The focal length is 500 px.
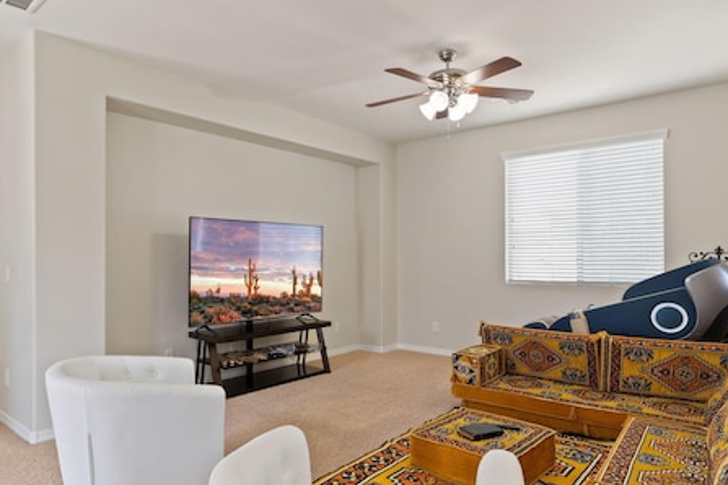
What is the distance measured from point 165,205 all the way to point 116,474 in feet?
9.65

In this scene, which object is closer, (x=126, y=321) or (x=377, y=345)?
(x=126, y=321)

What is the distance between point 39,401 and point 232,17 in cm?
275

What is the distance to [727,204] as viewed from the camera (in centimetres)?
465

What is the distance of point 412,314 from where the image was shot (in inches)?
254

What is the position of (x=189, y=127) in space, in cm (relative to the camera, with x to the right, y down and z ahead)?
(-162, -106, 456)

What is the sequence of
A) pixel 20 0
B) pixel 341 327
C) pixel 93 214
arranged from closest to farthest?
1. pixel 20 0
2. pixel 93 214
3. pixel 341 327

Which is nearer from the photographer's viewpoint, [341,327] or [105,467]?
[105,467]

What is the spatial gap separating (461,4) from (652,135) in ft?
9.36

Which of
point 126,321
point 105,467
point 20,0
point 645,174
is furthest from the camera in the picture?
point 645,174

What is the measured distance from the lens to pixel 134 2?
9.35 ft

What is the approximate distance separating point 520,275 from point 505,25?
3035mm

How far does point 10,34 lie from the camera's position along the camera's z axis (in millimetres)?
3157

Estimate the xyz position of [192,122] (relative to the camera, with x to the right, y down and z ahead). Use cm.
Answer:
(-152, -105, 437)

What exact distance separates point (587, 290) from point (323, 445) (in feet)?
11.2

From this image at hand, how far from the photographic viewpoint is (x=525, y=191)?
567cm

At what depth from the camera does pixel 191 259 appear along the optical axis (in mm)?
4278

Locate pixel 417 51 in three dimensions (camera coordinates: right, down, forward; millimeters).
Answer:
(371, -1362, 3676)

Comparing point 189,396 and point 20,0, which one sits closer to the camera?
point 189,396

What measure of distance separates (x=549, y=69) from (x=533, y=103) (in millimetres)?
910

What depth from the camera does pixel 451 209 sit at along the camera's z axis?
6.17 meters

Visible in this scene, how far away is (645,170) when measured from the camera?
16.4 feet

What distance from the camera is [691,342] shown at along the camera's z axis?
11.1 feet
